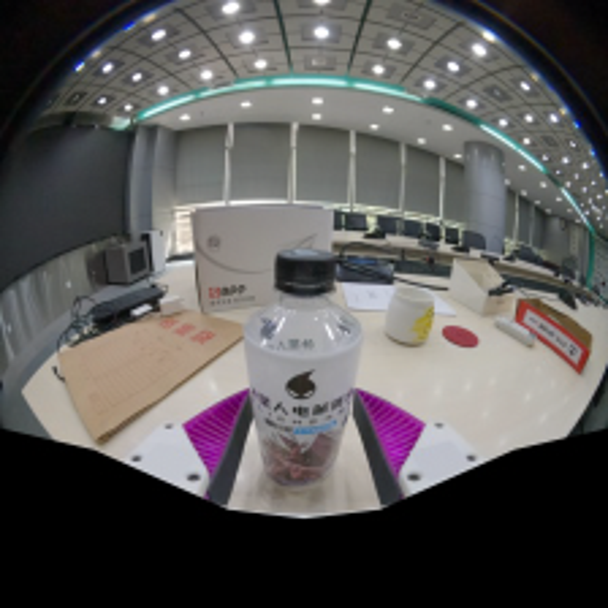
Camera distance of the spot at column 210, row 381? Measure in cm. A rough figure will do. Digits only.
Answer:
29
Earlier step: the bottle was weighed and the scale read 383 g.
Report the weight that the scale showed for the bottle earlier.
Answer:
The scale showed 383 g.
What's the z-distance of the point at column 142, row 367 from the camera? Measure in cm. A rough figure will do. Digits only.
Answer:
29
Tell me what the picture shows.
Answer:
A fisheye view from a gripper shows a black-capped bottle between its purple-lined fingers, with a box, a brown envelope, a white cup and other items on a pale table behind it.
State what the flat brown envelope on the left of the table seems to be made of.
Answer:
It seems to be made of brown kraft paper.
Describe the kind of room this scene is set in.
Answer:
It looks like a large conference or meeting room with rows of desks and many ceiling lights.
